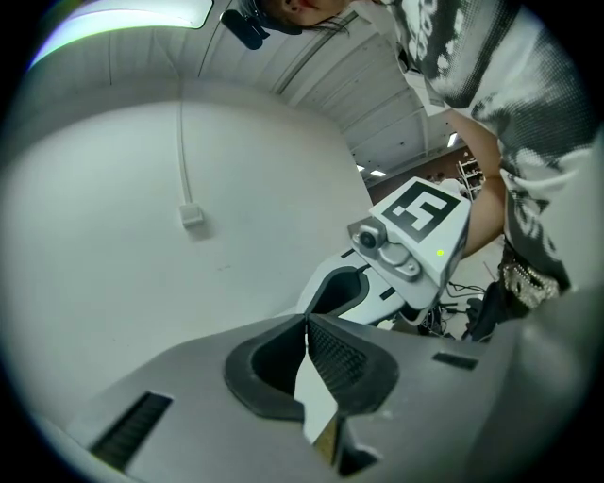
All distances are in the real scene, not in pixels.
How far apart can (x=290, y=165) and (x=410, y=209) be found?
1043 mm

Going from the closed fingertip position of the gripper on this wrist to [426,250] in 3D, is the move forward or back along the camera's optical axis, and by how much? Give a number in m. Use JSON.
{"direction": "back", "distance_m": 0.026}

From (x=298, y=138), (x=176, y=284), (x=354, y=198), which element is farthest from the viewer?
(x=354, y=198)

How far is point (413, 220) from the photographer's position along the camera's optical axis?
100 millimetres

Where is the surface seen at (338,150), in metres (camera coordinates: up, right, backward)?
(1.119, 0.434, -1.558)

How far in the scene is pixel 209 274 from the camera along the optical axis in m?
0.547

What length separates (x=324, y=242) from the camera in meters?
1.038

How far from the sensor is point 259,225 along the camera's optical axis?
2.425 feet

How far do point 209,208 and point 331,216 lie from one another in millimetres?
893

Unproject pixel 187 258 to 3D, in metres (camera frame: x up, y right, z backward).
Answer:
(-0.071, -0.484, -0.501)

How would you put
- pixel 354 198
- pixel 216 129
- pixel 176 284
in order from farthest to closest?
pixel 354 198
pixel 216 129
pixel 176 284

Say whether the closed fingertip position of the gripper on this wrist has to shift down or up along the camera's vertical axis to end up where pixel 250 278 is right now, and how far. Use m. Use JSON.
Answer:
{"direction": "down", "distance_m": 0.129}

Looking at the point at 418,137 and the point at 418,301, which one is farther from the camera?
the point at 418,137

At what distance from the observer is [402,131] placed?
2.264 meters

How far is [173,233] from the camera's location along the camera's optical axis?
18.77 inches

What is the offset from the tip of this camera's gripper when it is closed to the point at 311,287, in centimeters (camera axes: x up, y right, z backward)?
(0.6, 0.1, -3.3)

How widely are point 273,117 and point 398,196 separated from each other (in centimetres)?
137.2

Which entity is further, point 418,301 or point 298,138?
point 298,138

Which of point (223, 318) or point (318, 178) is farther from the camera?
point (318, 178)

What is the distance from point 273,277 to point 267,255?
0.124 meters

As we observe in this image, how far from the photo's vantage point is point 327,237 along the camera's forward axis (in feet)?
3.505

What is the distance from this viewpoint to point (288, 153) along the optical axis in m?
0.998

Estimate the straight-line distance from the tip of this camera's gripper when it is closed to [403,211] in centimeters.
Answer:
11.4

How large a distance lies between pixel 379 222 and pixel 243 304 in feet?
2.213

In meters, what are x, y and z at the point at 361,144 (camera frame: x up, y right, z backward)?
(2.047, 1.246, -2.562)

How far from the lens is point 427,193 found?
0.100m

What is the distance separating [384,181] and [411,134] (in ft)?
6.983
